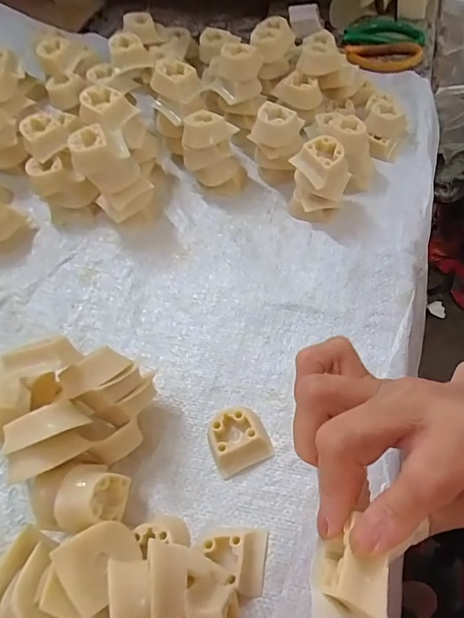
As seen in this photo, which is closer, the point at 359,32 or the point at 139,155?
the point at 139,155

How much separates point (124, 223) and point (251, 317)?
160 millimetres

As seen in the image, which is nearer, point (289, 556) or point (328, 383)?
point (328, 383)

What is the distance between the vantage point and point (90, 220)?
0.482 metres

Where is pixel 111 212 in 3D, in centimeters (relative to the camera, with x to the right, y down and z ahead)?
(-9.4, -8.0, 45.1)

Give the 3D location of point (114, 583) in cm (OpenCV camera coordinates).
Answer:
(-5.2, 13.2, 22.3)

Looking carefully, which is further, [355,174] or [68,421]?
[355,174]

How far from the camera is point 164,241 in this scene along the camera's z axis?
448 mm

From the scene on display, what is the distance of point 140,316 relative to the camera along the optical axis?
1.324 ft

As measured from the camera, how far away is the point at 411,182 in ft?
1.422

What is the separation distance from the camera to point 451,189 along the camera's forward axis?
116.9 cm

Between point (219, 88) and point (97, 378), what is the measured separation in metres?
0.320

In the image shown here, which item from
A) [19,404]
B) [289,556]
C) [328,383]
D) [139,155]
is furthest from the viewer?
[139,155]

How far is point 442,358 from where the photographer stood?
1.035 metres

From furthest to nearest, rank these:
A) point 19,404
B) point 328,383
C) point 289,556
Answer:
point 19,404 > point 289,556 > point 328,383

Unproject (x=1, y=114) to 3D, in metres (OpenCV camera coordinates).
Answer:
(-0.203, -0.179, 0.529)

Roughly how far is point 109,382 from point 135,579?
11.7 centimetres

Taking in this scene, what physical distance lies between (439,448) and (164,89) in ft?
1.398

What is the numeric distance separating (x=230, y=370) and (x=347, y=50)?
44.9 centimetres

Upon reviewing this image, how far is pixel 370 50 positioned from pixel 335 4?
0.254 feet

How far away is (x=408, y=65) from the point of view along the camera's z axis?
53.8 cm

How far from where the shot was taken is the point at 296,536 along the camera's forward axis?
272 mm

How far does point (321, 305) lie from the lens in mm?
370
